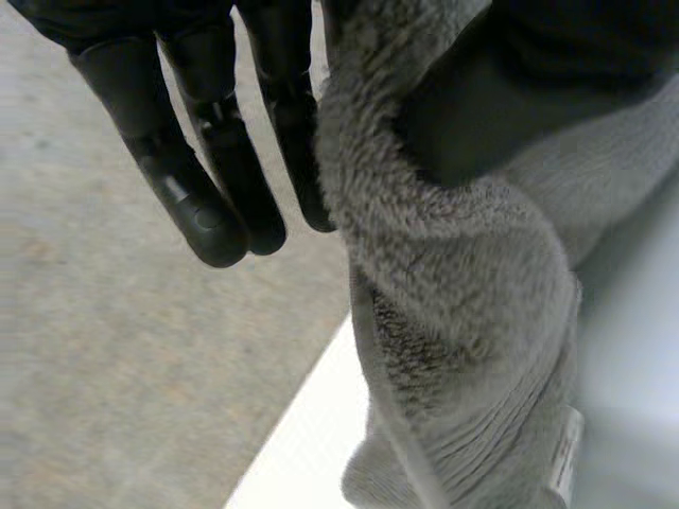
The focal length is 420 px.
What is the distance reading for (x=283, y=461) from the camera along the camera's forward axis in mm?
517

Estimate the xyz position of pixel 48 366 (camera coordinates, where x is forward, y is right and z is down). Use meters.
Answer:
(0.537, -0.381, 0.141)

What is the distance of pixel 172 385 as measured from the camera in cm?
58.5

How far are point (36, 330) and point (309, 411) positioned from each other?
370 mm

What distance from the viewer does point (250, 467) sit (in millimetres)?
605

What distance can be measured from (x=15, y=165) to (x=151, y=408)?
369 mm

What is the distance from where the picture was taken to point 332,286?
669 mm

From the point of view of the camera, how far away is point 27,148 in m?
0.543

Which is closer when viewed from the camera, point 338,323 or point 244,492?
point 244,492

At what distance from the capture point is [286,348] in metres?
0.639

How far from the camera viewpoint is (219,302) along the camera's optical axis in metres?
0.611

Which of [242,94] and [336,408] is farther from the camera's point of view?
[242,94]

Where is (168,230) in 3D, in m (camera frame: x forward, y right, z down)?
(0.594, -0.246, -0.039)

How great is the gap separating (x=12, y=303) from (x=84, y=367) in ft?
0.393

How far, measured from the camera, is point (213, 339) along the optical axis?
0.606 m

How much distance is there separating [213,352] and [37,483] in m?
0.263

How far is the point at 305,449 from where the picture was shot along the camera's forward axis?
1.613 ft

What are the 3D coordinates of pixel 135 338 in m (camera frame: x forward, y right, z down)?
(0.572, -0.284, 0.112)

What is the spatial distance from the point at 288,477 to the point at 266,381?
0.555 ft

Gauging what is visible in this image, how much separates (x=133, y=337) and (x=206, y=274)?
130mm
